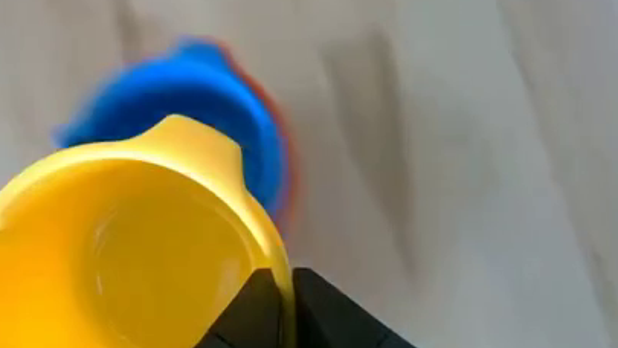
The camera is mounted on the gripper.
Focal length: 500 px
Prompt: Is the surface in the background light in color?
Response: Yes, the surface is a pale, wood-look one.

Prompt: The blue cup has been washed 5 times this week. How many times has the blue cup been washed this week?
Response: 5 times

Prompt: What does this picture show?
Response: A black gripper holds the rim of a yellow cup above a blue cup and something red or orange on a pale wood-look surface.

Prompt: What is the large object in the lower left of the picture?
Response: It is a yellow cup with a small spout-like bump on its rim.

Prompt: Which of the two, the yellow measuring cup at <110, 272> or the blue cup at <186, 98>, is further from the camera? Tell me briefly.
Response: The blue cup, by depth.

